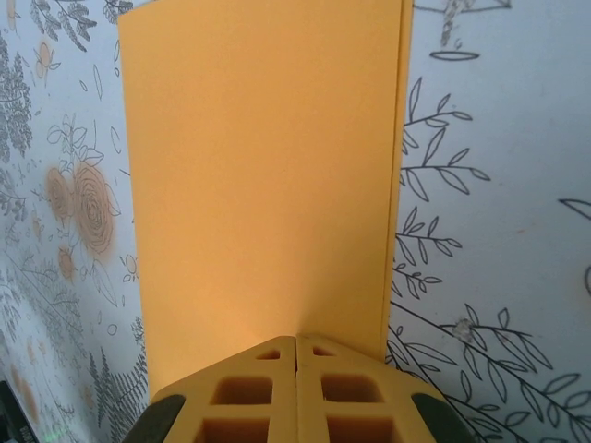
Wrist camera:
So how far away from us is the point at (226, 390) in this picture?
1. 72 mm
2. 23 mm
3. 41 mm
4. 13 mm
1.
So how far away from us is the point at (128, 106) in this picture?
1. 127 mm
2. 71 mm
1.
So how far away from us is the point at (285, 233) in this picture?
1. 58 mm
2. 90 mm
2.
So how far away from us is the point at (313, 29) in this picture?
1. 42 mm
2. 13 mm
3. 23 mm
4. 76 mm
4.
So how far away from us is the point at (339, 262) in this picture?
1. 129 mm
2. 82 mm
2.
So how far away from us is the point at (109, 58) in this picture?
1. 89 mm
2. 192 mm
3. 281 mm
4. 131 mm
4.
